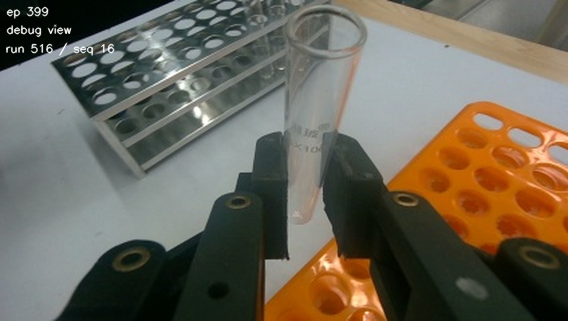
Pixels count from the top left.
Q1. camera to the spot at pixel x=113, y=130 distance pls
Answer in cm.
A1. 21 centimetres

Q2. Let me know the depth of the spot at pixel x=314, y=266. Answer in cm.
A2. 14 centimetres

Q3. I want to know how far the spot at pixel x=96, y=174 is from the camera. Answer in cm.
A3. 26 centimetres

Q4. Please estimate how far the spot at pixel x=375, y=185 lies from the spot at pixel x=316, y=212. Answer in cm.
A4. 14 centimetres

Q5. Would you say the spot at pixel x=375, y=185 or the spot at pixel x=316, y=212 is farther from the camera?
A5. the spot at pixel x=316, y=212

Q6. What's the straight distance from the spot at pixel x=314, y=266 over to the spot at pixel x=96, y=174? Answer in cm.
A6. 22 centimetres

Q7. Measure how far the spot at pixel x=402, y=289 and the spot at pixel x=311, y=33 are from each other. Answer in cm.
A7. 6 centimetres

